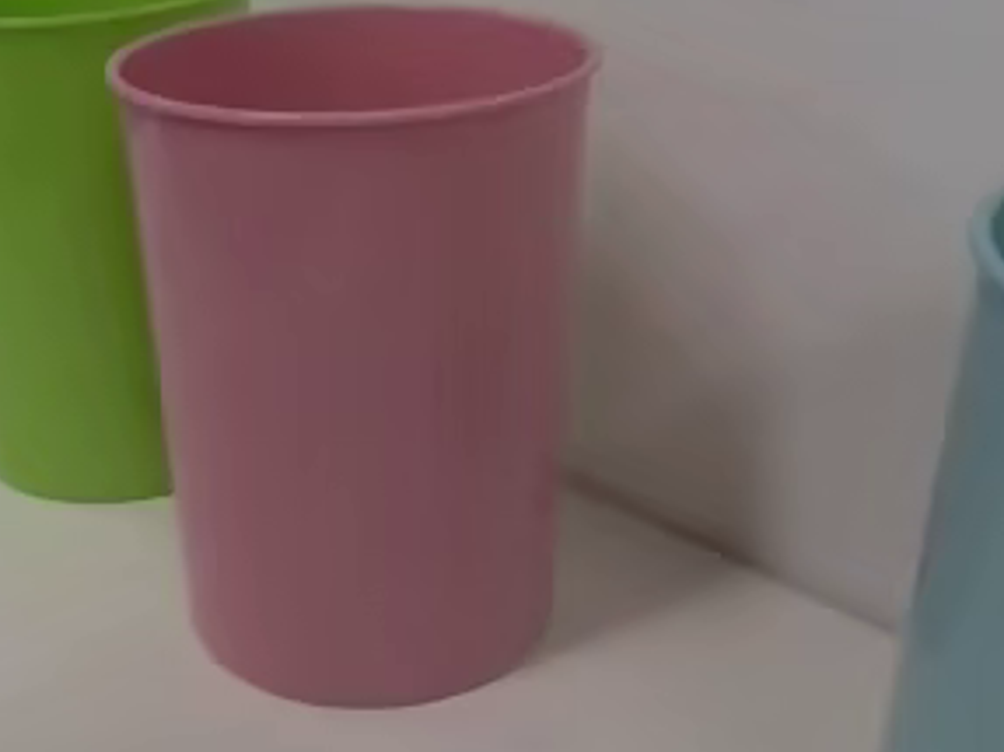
**Question:** Find the true width of the pink bin at x=365, y=362. In inches, please. Answer in a sentence.
**Answer:** The pink bin at x=365, y=362 is approximately 5.7 inches in width.

**Question:** How long is the pink bin at x=365, y=362, measured along its longest visible side in inches? Answer in a sentence.
**Answer:** The longest visible dimension of the pink bin at x=365, y=362 is 10.5 inches.

**Question:** Camera-wise, the pink bin at x=365, y=362 or the lime green bin at x=54, y=222, which is closer? Answer in a sentence.
**Answer:** The nearer to the camera, of the pink bin at x=365, y=362 and the lime green bin at x=54, y=222, is the pink bin.

